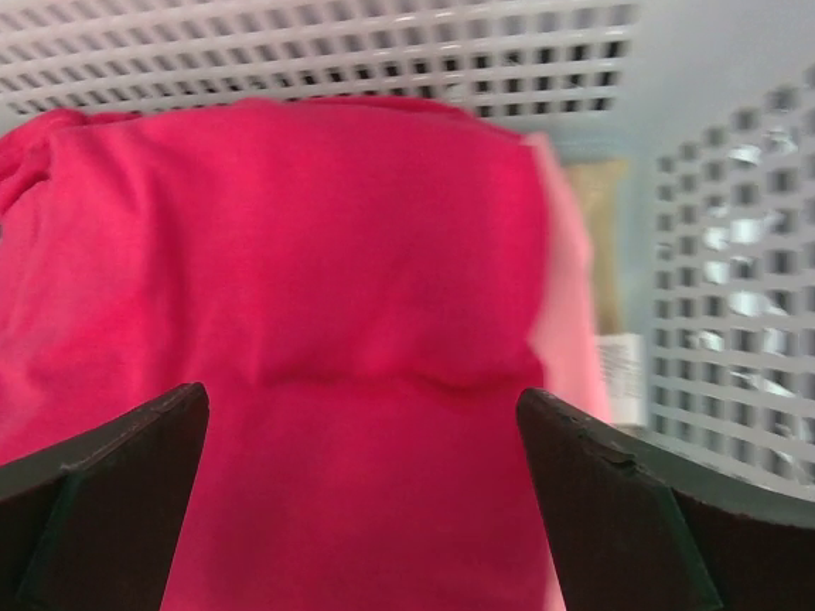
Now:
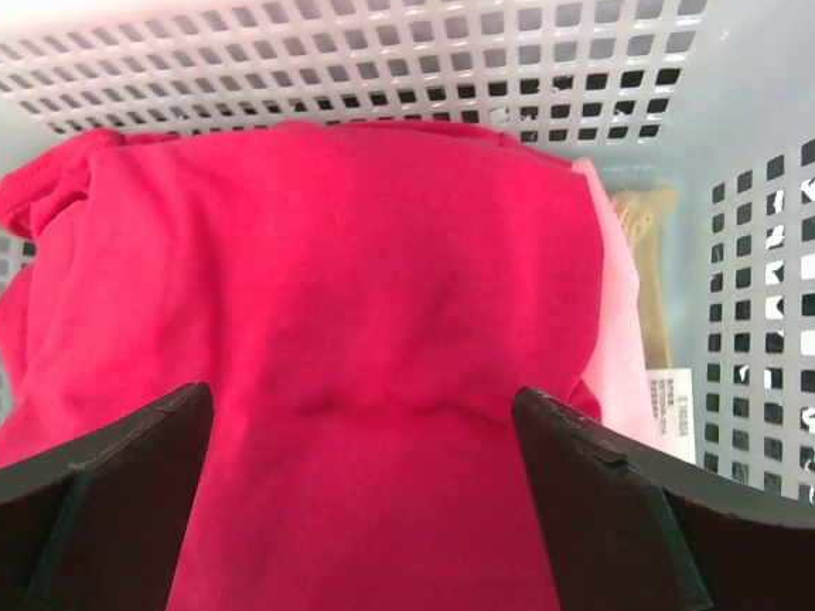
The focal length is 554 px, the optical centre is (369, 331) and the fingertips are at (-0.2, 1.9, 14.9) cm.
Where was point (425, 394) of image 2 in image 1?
[382, 364]
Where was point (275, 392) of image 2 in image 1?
[237, 364]
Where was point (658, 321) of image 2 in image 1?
[611, 289]
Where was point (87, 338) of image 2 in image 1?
[51, 317]
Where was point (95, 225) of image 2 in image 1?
[58, 206]
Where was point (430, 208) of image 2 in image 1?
[386, 186]
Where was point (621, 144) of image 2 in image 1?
[574, 118]
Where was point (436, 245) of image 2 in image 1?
[391, 220]
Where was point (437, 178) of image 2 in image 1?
[392, 152]
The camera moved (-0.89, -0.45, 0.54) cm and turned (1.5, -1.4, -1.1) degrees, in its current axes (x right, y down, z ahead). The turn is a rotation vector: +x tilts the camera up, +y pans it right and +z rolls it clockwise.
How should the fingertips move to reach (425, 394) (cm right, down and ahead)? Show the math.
Match in image 1: (382, 364)
Lens distortion: small
With the camera's turn undone = (382, 364) rotated by (-1.5, 1.4, 1.1) degrees = (395, 379)
Parallax in x = 395 - 425 = -30 px
Pixels from centre = 395 - 369 = 26 px
Depth = (focal length · move right - pixels from centre · move ahead) / parallax = (554 · (-0.89) - 26 · 0.54) / (-30) = (-493.06 - 14.04) / (-30) = -507.1 / (-30) = 16.9 cm
Right of the camera = (x - centre x) · depth / focal length = (425 - 369) · 16.9 / 554 = 1.7 cm
Down from the camera = (y - centre y) · depth / focal length = (394 - 331) · 16.9 / 554 = 1.9 cm
Offset = (right, down, depth) - fingertips = (1.7, 1.9, 16.9) - (-0.2, 1.9, 14.9) = (1.9, 0.0, 2.0) cm
Between the fingers? maybe
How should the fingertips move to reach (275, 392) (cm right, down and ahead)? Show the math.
Match in image 1: (237, 364)
Lens distortion: small
With the camera's turn undone = (237, 364) rotated by (-1.5, 1.4, 1.1) degrees = (250, 376)
Parallax in x = 250 - 275 = -25 px
Pixels from centre = 250 - 369 = -119 px
Depth = (focal length · move right - pixels from centre · move ahead) / parallax = (554 · (-0.89) - (-119) · 0.54) / (-25) = (-493.06 - (-64.26)) / (-25) = -428.8 / (-25) = 17.2 cm
Right of the camera = (x - centre x) · depth / focal length = (275 - 369) · 17.2 / 554 = -2.9 cm
Down from the camera = (y - centre y) · depth / focal length = (392 - 331) · 17.2 / 554 = 1.9 cm
Offset = (right, down, depth) - fingertips = (-2.9, 1.9, 17.2) - (-0.2, 1.9, 14.9) = (-2.7, 0.0, 2.3) cm
Between the fingers? maybe
